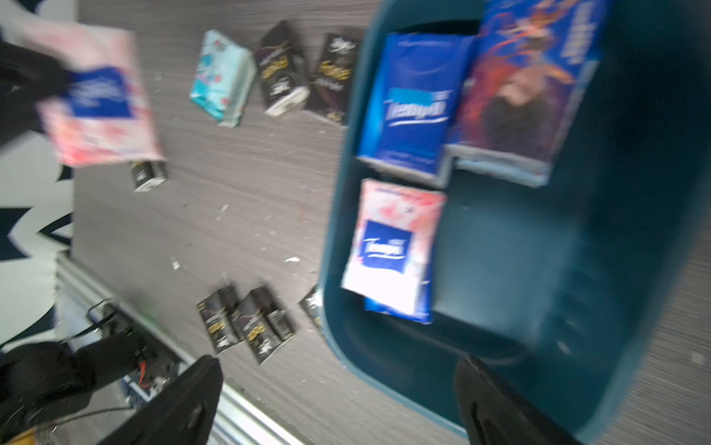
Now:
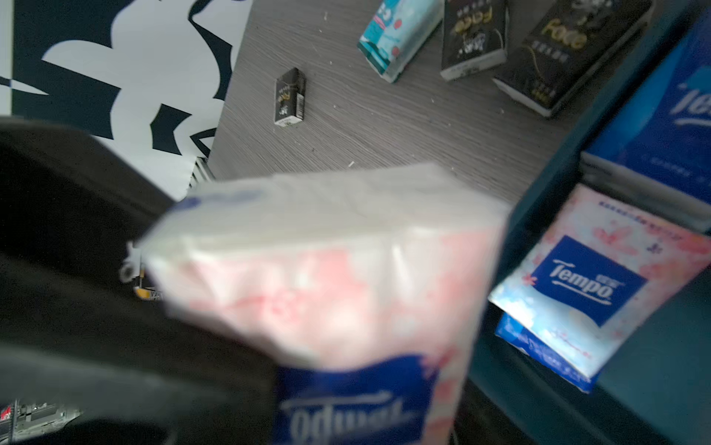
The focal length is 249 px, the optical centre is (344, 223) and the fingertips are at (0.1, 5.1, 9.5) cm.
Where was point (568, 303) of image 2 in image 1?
[384, 267]
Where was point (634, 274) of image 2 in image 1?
[407, 231]
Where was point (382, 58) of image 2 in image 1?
[215, 109]
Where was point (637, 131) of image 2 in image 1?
[376, 135]
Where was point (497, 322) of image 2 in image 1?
[363, 301]
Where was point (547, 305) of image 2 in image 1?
[374, 274]
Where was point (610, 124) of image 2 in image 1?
[362, 133]
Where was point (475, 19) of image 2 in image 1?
[276, 66]
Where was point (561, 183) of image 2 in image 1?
[357, 180]
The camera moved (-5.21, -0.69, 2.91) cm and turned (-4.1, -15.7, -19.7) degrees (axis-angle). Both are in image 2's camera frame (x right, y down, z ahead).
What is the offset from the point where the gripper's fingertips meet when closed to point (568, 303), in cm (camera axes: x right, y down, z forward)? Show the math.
Same point in image 1: (384, 267)
Lens distortion: small
Without the rotation = (384, 267) rotated by (4.1, 15.7, 19.7) degrees = (441, 275)
Shift in x = 441 − 568 = -127 px
Pixels from centre = 441 − 344 = 97 px
Depth = (focal length × move right − pixels from centre × move ahead) / shift = (249 × (-5.21) − 97 × 2.91) / (-127) = (-1297.29 − 282.27) / (-127) = -1579.56 / (-127) = 12.4 cm
Right of the camera ≈ 11.2 cm
Down from the camera ≈ 3.7 cm
From the fingertips = (right, down, depth) − fingertips = (11.2, 3.7, 12.4) − (0.1, 5.1, 9.5) = (11.1, -1.4, 2.9) cm
Is that point where the fingertips would close? no
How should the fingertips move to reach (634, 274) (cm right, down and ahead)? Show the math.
Same point in image 1: (407, 231)
Lens distortion: small
Without the rotation = (407, 231) rotated by (4.1, 15.7, 19.7) degrees = (481, 249)
Shift in x = 481 − 634 = -153 px
Pixels from centre = 481 − 344 = 137 px
Depth = (focal length × move right − pixels from centre × move ahead) / shift = (249 × (-5.21) − 137 × 2.91) / (-153) = (-1297.29 − 398.67) / (-153) = -1695.96 / (-153) = 11.1 cm
Right of the camera ≈ 13.0 cm
Down from the camera ≈ 2.1 cm
From the fingertips = (right, down, depth) − fingertips = (13.0, 2.1, 11.1) − (0.1, 5.1, 9.5) = (12.9, -3.0, 1.6) cm
Is that point where the fingertips would close? no
